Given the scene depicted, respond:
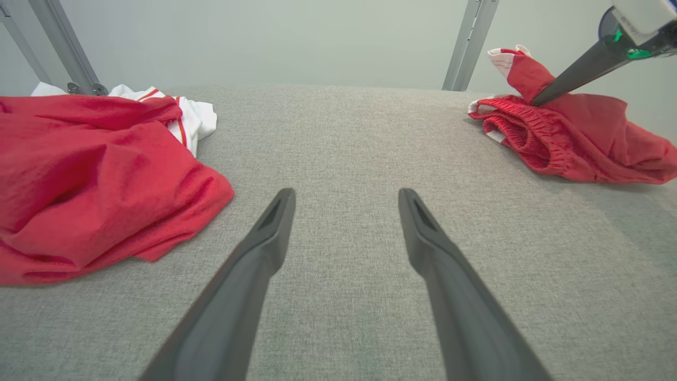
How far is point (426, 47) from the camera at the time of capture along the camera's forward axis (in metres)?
0.67

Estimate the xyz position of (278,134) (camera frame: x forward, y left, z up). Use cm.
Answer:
(28.8, 6.7, 5.3)

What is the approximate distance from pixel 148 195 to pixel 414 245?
0.17 metres

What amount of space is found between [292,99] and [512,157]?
0.919 feet

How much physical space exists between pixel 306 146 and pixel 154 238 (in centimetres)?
15.6

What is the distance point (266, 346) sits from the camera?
0.475ft

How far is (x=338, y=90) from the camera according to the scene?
1.314 feet

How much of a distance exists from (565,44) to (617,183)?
25.27 inches

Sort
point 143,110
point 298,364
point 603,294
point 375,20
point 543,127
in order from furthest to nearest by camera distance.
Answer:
point 375,20, point 543,127, point 143,110, point 603,294, point 298,364

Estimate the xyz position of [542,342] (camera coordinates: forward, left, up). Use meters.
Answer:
(0.151, -0.124, -0.098)

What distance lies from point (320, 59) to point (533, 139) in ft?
1.87

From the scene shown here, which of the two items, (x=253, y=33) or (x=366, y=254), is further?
(x=253, y=33)

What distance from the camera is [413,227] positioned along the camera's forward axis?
8.7 centimetres

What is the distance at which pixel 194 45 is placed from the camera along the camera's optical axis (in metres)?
0.65

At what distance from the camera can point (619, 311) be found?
0.16 m

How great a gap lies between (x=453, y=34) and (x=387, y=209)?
642 mm

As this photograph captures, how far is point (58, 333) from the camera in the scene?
141mm

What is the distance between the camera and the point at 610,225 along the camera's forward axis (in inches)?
8.29

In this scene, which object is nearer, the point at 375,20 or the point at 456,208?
the point at 456,208

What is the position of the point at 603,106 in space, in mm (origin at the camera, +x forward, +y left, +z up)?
(233, -251, 72)

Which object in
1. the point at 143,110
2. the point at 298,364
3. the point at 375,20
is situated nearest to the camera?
the point at 298,364

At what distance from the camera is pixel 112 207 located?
147 millimetres

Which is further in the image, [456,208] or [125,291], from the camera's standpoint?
[456,208]
